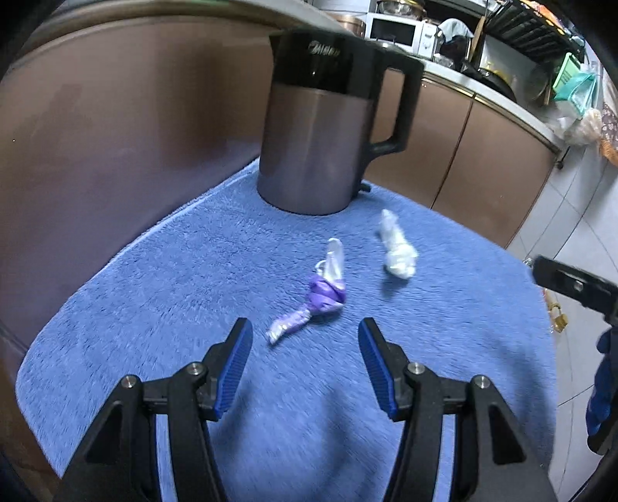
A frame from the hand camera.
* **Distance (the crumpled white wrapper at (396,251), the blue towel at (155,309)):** 0.252 m
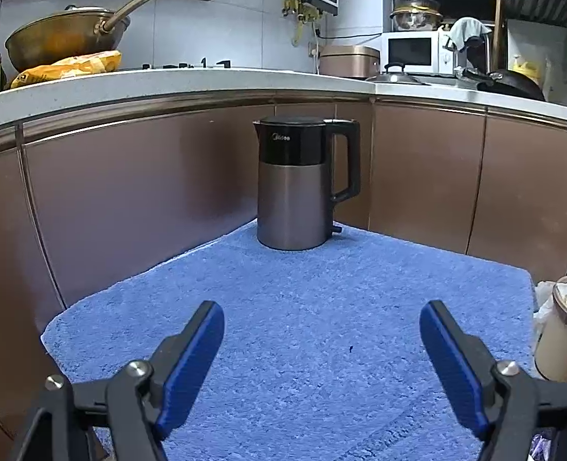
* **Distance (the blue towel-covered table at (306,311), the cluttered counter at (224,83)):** 0.458 m
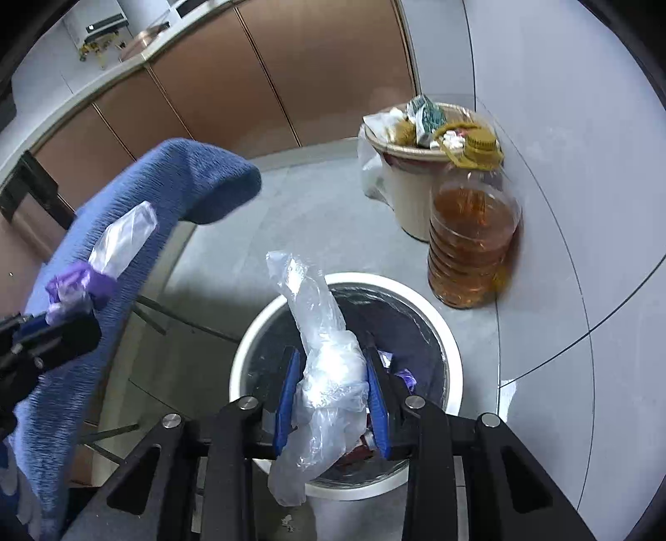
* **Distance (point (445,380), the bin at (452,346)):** 0.034 m
